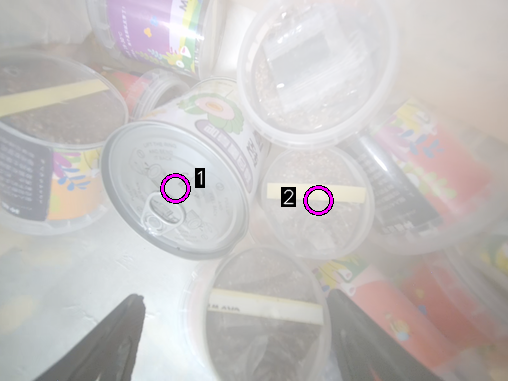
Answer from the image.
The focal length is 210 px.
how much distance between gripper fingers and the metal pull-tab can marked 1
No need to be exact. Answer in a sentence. The gap is 64 mm.
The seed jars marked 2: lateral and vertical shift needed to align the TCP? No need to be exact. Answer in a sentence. Go 42 mm to the right and 30 mm up.
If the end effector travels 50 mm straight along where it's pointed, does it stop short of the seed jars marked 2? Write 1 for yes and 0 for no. 0
